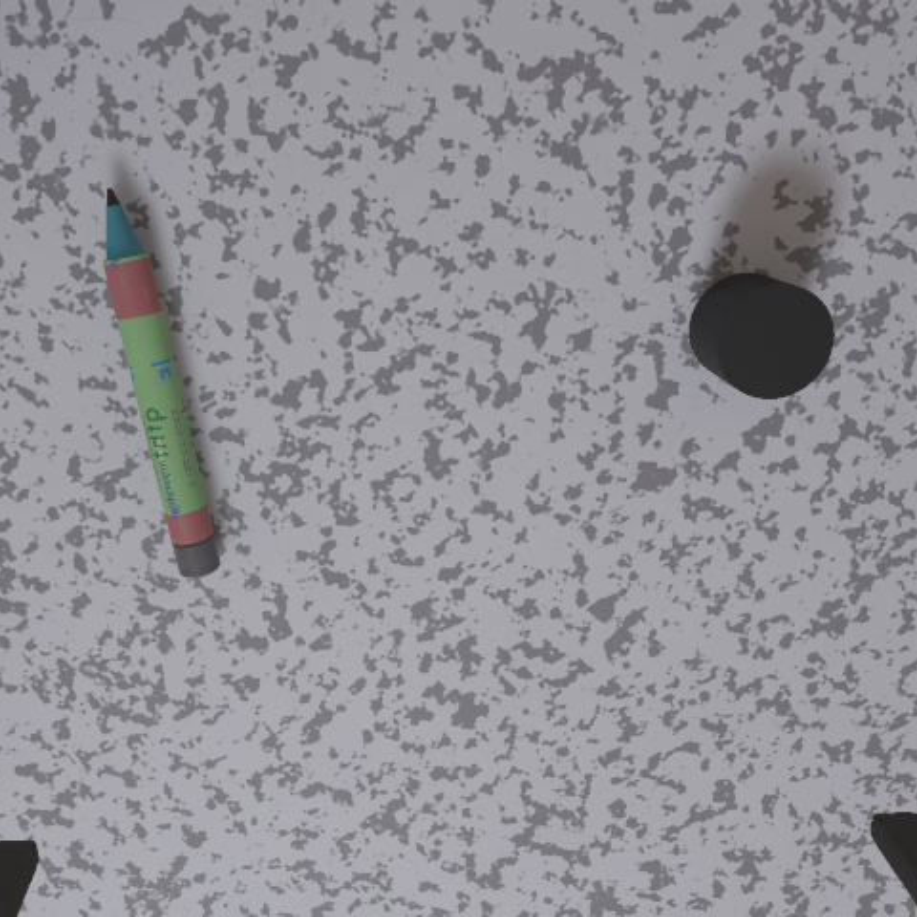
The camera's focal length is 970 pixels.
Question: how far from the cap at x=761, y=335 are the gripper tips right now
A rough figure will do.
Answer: 19 centimeters

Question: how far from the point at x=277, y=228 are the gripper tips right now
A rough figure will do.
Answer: 20 centimeters

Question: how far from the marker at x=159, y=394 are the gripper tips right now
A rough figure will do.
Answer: 19 centimeters

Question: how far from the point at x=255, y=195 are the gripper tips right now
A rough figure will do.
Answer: 21 centimeters

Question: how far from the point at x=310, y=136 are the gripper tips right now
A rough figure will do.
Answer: 21 centimeters

